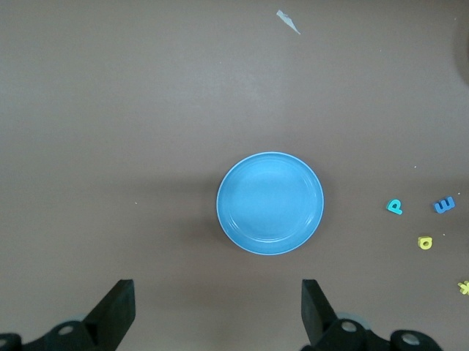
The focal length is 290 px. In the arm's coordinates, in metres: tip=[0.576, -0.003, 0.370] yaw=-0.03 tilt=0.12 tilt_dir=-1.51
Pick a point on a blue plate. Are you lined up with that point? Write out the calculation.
Blue plate: pixel (271, 197)
Spot straight below the gripper: (228, 172)
Gap right in the image: about 0.079 m
Gap up in the image: about -0.051 m
Image right, in the arm's axes = (cos(yaw), sin(yaw)) = (cos(-0.03), sin(-0.03)) = (1.000, -0.030)
Image up, in the arm's axes = (-sin(yaw), cos(yaw)) = (0.030, 1.000)
Move = gap right * image right + gap up * image up = 0.079 * (1.000, -0.030) + (-0.051) * (0.030, 1.000) = (0.077, -0.053) m
Goal = tip + move = (0.576, -0.003) + (0.077, -0.053) = (0.653, -0.056) m
Distance to move = sqrt(0.077^2 + (-0.053)^2) = 0.093 m
Lined up (within 0.02 m)? 0.093 >= 0.02, so no
